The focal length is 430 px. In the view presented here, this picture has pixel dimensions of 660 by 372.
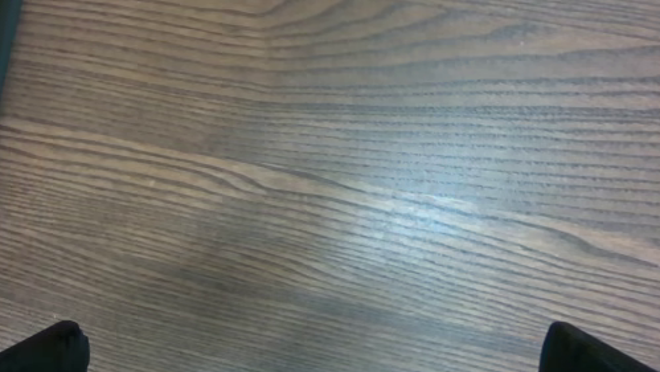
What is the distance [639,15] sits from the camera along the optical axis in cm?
27.8

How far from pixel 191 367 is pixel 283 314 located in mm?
65

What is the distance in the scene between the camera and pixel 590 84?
10.75 inches

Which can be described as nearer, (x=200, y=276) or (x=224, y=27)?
(x=200, y=276)

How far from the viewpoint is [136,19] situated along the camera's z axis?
283 millimetres

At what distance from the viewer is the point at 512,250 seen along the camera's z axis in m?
0.261

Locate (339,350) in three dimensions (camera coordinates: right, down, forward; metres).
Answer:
(0.005, 0.098, 0.255)

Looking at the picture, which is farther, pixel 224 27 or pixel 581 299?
pixel 224 27

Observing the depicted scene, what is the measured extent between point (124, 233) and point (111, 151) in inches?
2.14

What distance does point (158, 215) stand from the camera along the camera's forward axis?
0.267m

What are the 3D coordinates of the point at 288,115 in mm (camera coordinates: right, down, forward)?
(-26, -44, 273)

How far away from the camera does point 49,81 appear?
0.279 m

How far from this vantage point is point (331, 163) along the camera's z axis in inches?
10.59

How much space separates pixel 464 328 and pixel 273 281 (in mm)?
118

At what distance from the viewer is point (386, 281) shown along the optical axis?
0.260 metres

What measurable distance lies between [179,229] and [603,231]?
0.845ft

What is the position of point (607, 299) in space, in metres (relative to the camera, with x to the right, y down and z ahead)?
(0.162, 0.067, 0.256)

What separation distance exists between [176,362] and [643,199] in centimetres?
29.8

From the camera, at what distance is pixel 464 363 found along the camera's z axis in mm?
253

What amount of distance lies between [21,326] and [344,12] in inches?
11.35
